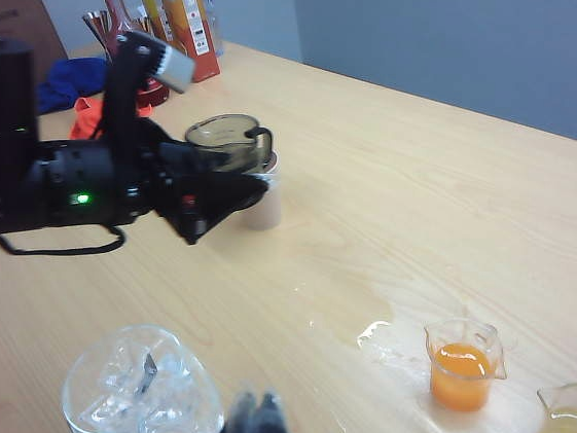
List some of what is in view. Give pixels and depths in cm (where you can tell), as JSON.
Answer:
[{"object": "beige paper cup", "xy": [261, 207]}, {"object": "goblet", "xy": [144, 401], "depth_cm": 26.7}]

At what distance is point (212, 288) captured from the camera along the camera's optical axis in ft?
1.843

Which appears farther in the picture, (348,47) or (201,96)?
(348,47)

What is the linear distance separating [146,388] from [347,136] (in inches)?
23.28

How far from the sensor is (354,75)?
2.428 m

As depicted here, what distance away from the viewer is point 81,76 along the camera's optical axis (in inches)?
42.14

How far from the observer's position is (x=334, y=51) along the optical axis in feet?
8.031

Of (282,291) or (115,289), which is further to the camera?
(115,289)

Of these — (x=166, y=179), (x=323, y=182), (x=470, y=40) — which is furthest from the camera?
(x=470, y=40)

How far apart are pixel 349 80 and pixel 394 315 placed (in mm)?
599

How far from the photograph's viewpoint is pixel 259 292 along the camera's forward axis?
54.4cm

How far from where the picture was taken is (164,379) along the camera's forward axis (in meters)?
0.273

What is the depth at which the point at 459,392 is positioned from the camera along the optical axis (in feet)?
1.254

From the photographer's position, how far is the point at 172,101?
99.7 centimetres

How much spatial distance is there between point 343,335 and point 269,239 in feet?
0.596

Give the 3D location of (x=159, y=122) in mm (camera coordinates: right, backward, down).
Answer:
(-251, -926, -183)

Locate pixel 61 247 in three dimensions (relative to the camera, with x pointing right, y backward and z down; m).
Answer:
(-0.316, -0.663, 0.043)

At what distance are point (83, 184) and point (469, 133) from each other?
61.0 cm
